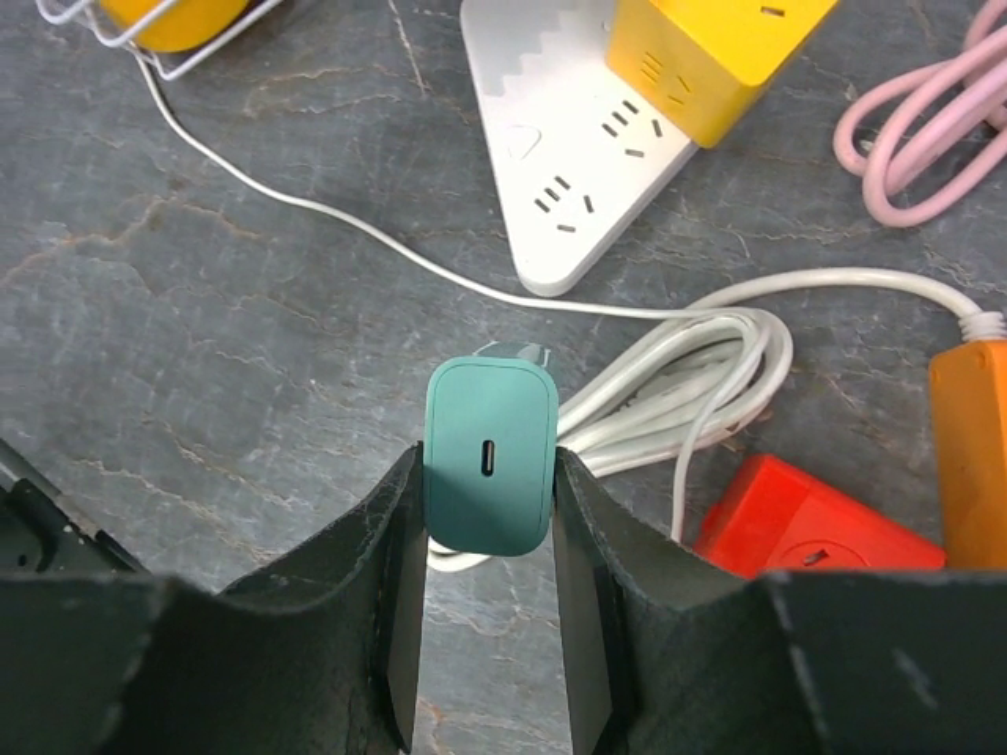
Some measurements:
### If the image is turned a quarter turn clockwise, does the white power strip end up higher or lower than the red cube-shaped socket block located at (778, 518)?
Higher.

### One person says the red cube-shaped socket block located at (778, 518) is left of the white power strip in the camera view; another says right. Which word did the mistaken person use: left or right?
Left.

### Rejecting the object shown lower in the frame, which of the red cube-shaped socket block located at (778, 518) or the white power strip would be chosen?
The white power strip.

### In a NumPy image array indexed as img[row, col] with row 0 at the top, is the row index of the white power strip larger than that of the red cube-shaped socket block located at (778, 518)?
No.

